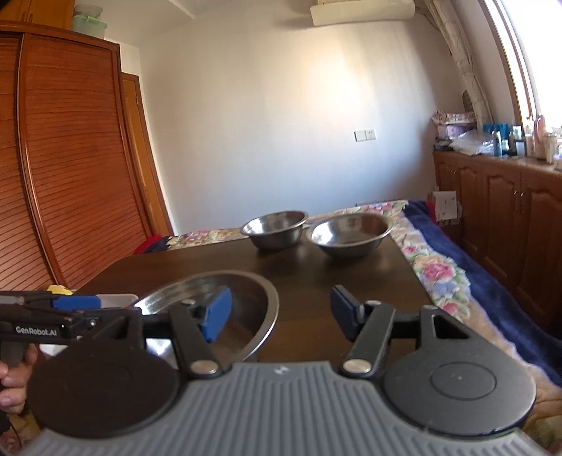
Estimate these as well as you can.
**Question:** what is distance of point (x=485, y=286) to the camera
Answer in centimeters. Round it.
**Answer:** Roughly 57 centimeters.

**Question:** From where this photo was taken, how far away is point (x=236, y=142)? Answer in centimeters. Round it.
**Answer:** Point (x=236, y=142) sits about 213 centimeters away.

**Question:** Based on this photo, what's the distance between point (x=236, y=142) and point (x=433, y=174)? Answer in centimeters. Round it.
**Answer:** Just about 174 centimeters.

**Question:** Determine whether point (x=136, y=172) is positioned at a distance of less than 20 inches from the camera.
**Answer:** No

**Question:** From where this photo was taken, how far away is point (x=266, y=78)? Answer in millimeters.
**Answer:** 1908 millimeters or so.

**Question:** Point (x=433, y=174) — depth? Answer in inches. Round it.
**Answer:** I'd estimate 76 inches.

